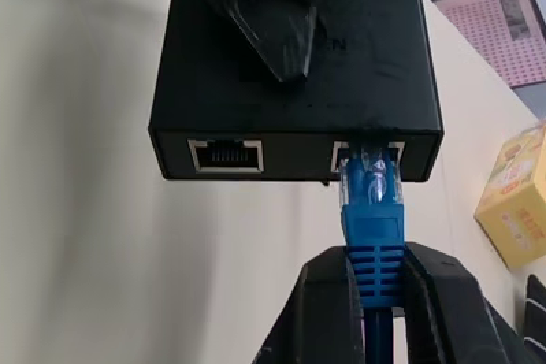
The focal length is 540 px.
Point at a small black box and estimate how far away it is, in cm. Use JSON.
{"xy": [225, 123], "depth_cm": 11.3}
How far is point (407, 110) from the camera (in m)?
0.118
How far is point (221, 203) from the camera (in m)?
0.255
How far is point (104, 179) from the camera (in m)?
0.214
